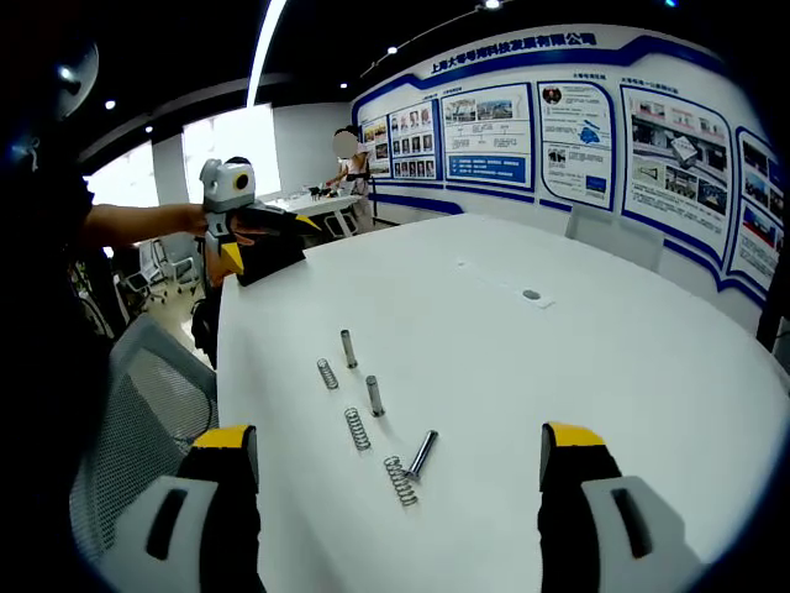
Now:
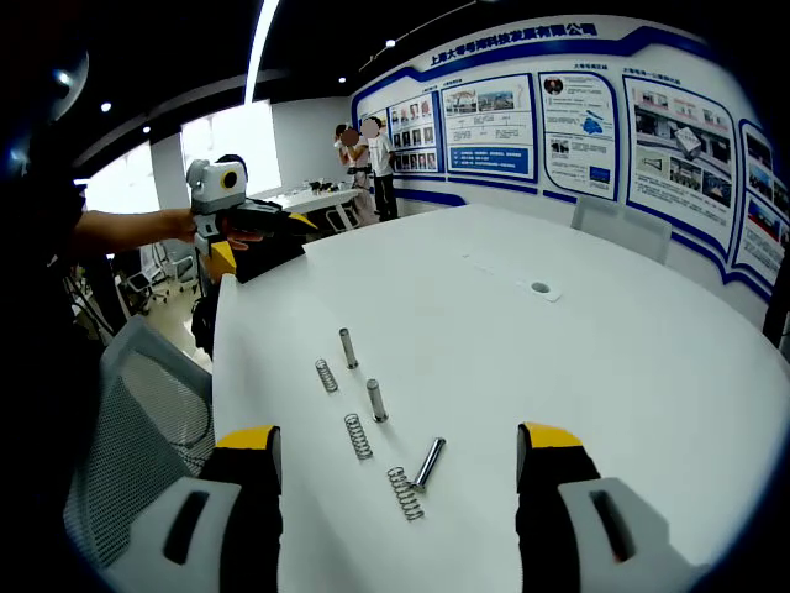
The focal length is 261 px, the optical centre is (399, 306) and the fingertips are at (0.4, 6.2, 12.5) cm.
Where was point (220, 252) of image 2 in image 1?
[228, 253]
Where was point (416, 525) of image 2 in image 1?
[411, 510]
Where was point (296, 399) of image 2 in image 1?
[298, 396]
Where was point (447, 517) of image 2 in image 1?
[442, 503]
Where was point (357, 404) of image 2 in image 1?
[356, 400]
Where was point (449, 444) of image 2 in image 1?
[442, 437]
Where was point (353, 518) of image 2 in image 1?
[352, 504]
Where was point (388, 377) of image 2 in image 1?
[385, 375]
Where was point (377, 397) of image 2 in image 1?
[375, 393]
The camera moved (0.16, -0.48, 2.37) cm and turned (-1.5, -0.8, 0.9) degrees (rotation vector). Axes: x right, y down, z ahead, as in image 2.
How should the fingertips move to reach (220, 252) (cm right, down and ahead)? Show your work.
Same point in image 1: (228, 253)
Lens distortion: too large to triangulate
Depth: about 23.8 cm
Right of the camera: about -20.1 cm
Down from the camera: about -6.0 cm
Offset = (right, down, depth) - fingertips = (-20.1, -6.0, 23.8) - (0.4, 6.2, 12.5) = (-20.5, -12.2, 11.3) cm
Would the fingertips close on that exact spot? no
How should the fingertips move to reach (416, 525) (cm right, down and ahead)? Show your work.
Same point in image 1: (411, 510)
Lens distortion: too large to triangulate
Depth: about 16.1 cm
Right of the camera: about 1.4 cm
Down from the camera: about 18.4 cm
Offset = (right, down, depth) - fingertips = (1.4, 18.4, 16.1) - (0.4, 6.2, 12.5) = (1.0, 12.2, 3.6) cm
Would the fingertips close on that exact spot? no
